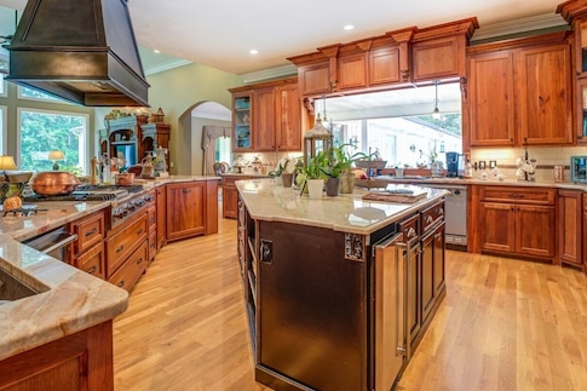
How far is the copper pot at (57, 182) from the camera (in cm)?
241.0
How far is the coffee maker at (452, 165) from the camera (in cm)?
461.1
